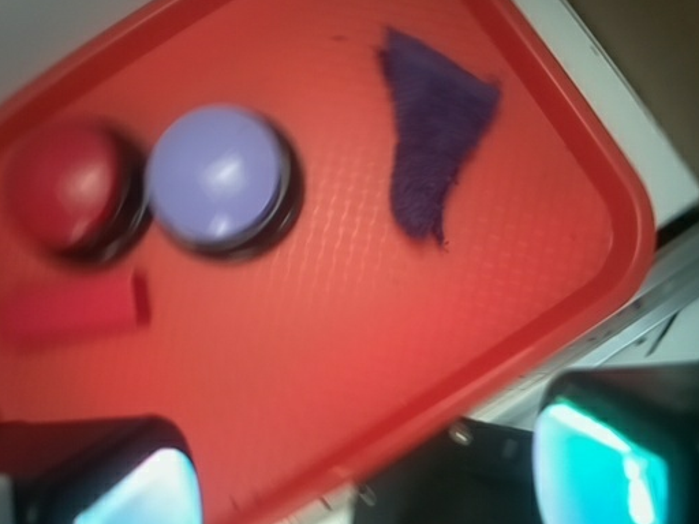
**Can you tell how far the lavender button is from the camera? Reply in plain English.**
It's 23.1 cm away.

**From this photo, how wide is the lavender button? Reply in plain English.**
I'd put it at 7.3 cm.

